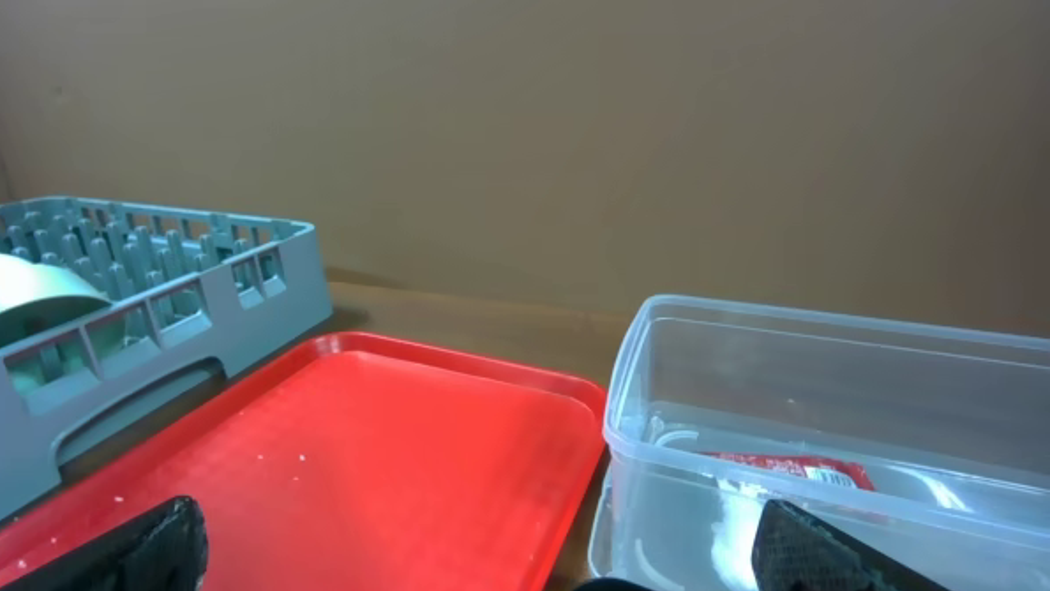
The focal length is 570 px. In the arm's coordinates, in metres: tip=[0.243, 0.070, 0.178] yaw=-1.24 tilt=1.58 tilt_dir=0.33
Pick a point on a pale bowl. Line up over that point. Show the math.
Pale bowl: at (0, 290)
Going straight down, the gripper lands: below the picture
Gap right in the picture ≈ -0.318 m
Gap up in the picture ≈ 0.274 m
Picture right, in the arm's axes = (cos(yaw), sin(yaw)) = (cos(-1.24), sin(-1.24)) = (0.325, -0.946)
Picture up, in the arm's axes = (-sin(yaw), cos(yaw)) = (0.946, 0.325)
Move = gap right * picture right + gap up * picture up = -0.318 * (0.325, -0.946) + 0.274 * (0.946, 0.325) = (0.156, 0.390) m
Target = tip + move = (0.243, 0.070) + (0.156, 0.390) = (0.399, 0.460) m
Length of the move = sqrt(0.156^2 + 0.390^2) = 0.420 m
Lined up to begin with (within 0.02 m)? 0.420 >= 0.02, so no
